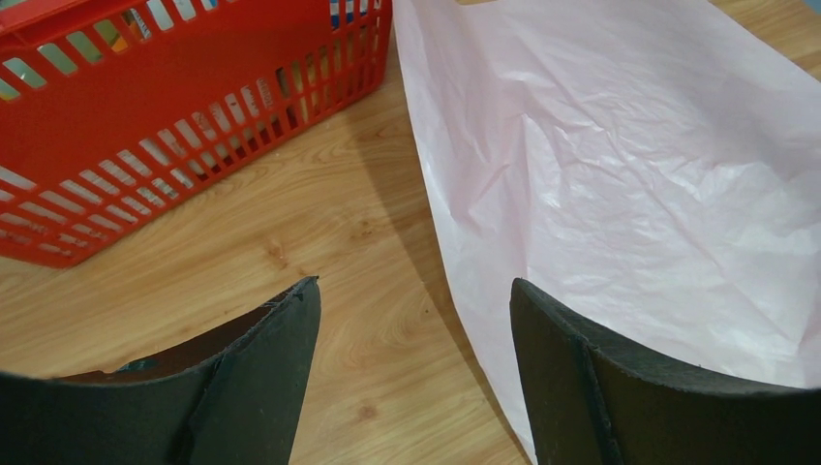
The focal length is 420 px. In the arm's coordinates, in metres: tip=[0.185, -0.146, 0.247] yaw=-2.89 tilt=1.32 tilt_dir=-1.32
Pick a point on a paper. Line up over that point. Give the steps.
Paper: at (617, 121)
Going straight down, the gripper lands at: (411, 370)
Gap right in the image ≈ 0.232 m
Gap up in the image ≈ 0.277 m
Image right, in the arm's axes = (cos(yaw), sin(yaw)) = (cos(-2.89), sin(-2.89)) = (-0.969, -0.249)
Image up, in the arm's axes = (-sin(yaw), cos(yaw)) = (0.249, -0.969)
Move = gap right × image right + gap up × image up = 0.232 × (-0.969, -0.249) + 0.277 × (0.249, -0.969) = (-0.156, -0.326) m
Target = tip + move = (0.185, -0.146) + (-0.156, -0.326) = (0.029, -0.472) m
Distance to move = √((-0.156)² + (-0.326)²) = 0.361 m
Lined up already (within 0.02 m)? 0.361 ≥ 0.02, so no
